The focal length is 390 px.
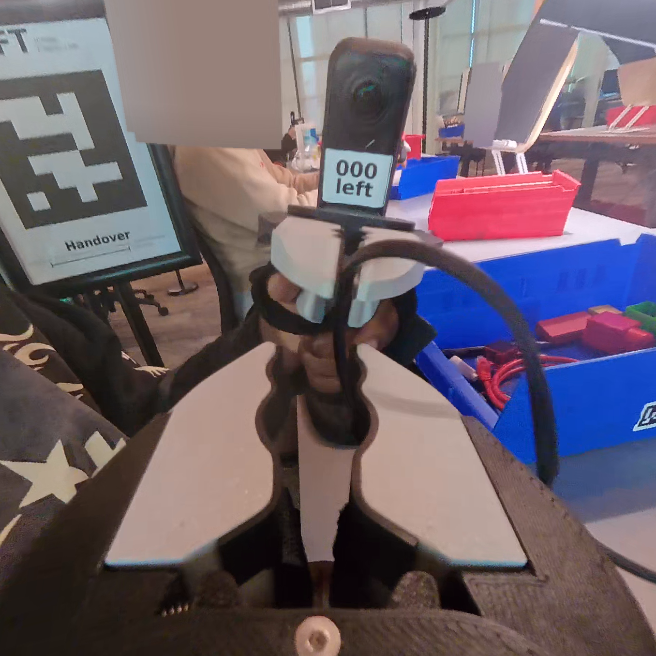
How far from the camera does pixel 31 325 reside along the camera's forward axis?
31.6cm

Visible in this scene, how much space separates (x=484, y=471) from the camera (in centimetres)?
7.8

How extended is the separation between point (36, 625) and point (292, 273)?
0.110 meters

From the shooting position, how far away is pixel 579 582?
58 millimetres

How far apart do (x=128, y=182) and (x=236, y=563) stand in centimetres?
57.6

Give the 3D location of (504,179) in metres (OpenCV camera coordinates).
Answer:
(0.439, -0.362, 1.044)

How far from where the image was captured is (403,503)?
7.0 centimetres

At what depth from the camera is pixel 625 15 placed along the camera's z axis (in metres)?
0.697

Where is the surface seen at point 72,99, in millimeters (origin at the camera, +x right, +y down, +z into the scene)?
(-303, -264, 486)

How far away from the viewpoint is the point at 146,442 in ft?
0.270

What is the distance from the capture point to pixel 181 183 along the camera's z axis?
987 mm

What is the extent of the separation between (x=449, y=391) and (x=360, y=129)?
0.706ft

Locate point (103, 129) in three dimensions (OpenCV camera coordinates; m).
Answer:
(-0.278, -0.240, 0.505)

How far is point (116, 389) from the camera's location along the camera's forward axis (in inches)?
13.45

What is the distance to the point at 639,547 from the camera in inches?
9.47

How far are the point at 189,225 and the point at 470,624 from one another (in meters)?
0.601
